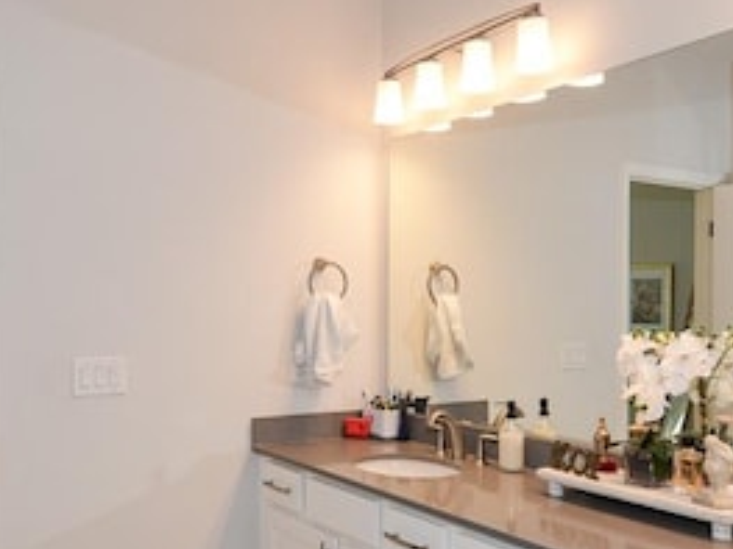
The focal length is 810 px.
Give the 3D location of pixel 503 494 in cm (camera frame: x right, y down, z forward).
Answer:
(37, 60, 215)

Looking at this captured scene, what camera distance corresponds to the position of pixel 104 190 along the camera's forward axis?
8.73 ft

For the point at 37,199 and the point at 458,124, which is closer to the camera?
the point at 37,199

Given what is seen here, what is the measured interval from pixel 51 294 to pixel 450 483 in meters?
1.37

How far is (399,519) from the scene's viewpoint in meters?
2.09

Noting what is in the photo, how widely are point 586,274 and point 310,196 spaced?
44.3 inches

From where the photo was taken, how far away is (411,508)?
2051 mm

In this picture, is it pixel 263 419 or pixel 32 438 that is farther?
pixel 263 419

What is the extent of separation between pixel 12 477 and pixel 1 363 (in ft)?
1.17

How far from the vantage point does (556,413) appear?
2.48 m

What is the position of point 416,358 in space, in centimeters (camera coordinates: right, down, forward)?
(19, 33, 305)

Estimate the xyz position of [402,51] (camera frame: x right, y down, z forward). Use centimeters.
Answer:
(13, -83, 322)

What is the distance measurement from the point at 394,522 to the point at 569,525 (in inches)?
19.6

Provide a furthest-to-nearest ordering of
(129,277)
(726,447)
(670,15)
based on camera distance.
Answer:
1. (129,277)
2. (670,15)
3. (726,447)

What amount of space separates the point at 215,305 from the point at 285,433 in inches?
21.6

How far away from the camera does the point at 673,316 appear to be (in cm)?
212

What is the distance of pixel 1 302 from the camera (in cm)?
244

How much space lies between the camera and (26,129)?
2.54m

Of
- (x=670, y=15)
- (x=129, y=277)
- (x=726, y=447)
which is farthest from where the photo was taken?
(x=129, y=277)

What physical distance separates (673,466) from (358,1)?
2151 mm

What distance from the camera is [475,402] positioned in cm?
282

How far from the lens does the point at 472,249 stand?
290 centimetres
